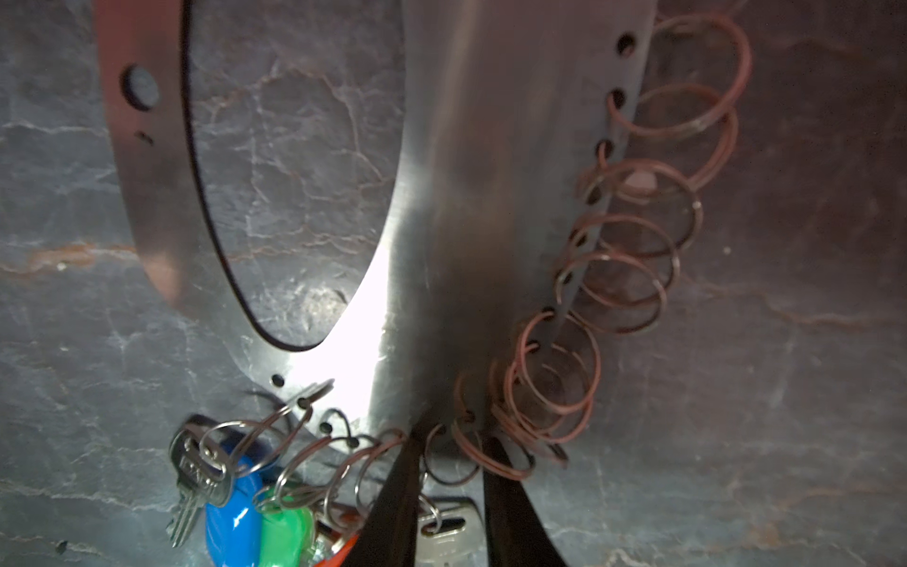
Q1. In the image from the wrist camera, what shift lines the gripper up on the key at (445, 548)?
A1. The move is 0.0 cm to the right and 4.0 cm down.

